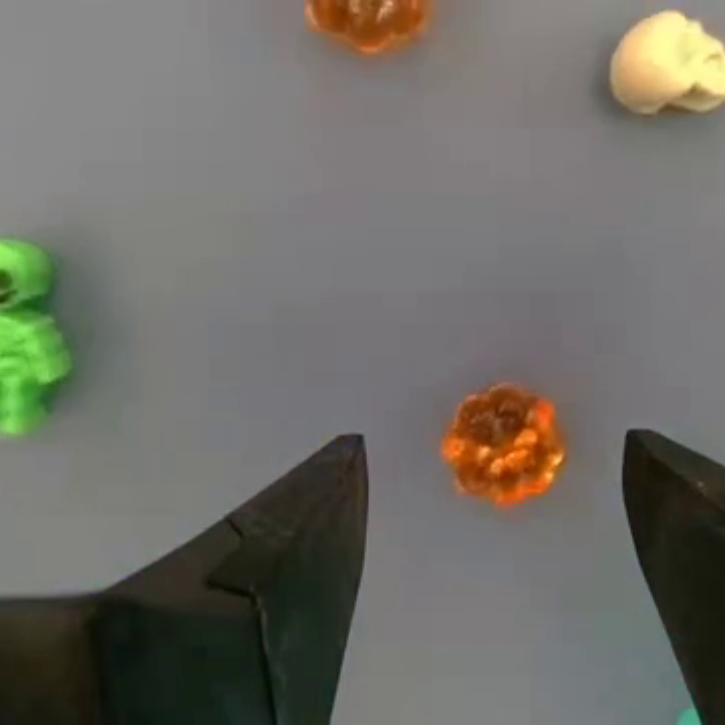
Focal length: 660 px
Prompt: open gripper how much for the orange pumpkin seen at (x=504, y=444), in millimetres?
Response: 24 mm

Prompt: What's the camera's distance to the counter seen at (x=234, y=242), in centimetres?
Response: 12.1 cm

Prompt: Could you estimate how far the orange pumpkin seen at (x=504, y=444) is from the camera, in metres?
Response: 0.129 m

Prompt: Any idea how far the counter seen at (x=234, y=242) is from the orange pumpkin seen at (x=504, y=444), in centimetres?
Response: 6.4 cm

